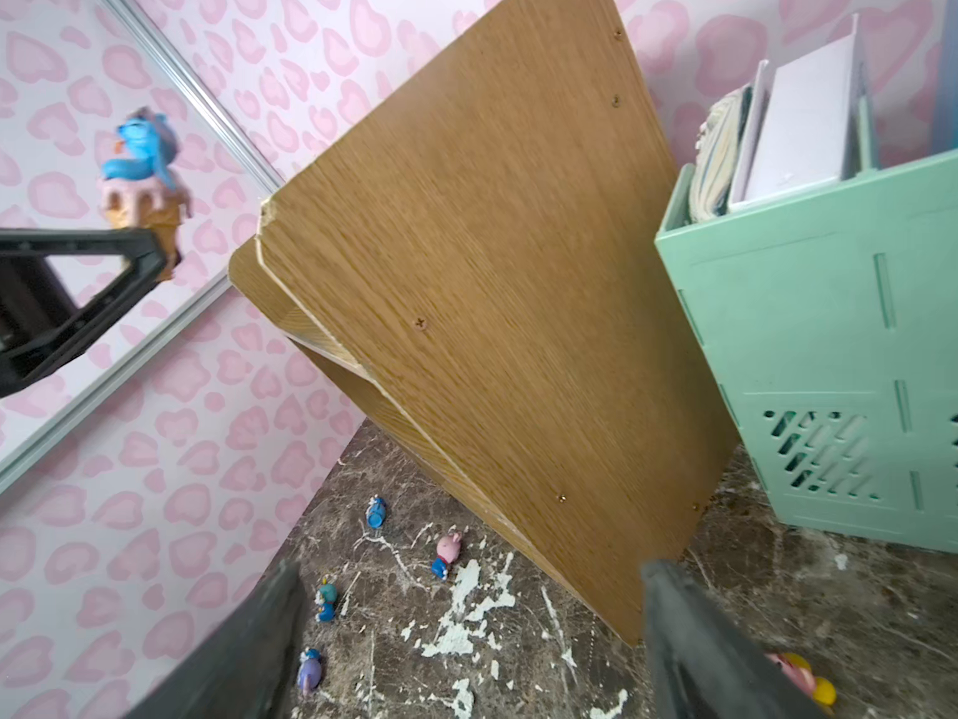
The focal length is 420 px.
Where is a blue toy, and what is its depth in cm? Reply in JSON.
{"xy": [148, 139], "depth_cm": 20.1}
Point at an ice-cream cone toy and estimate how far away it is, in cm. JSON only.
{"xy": [145, 194], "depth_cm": 20.2}
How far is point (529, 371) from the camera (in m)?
0.26
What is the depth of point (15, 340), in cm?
18.3
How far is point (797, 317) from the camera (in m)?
0.21
